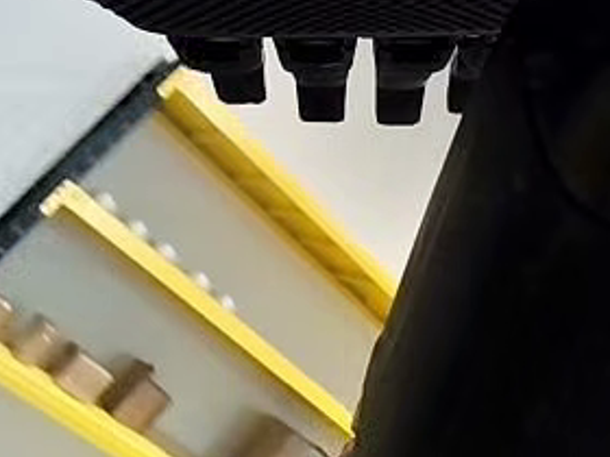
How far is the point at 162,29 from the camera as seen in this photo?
0.10 m

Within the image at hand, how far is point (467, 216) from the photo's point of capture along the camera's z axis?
0.214ft

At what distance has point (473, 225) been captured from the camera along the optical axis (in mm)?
64

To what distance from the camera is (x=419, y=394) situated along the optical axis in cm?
7.1

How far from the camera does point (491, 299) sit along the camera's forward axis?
64 mm

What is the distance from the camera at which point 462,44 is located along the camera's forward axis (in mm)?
115

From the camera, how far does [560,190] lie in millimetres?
58

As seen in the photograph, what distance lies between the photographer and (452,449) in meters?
0.07

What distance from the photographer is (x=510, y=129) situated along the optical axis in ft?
0.20
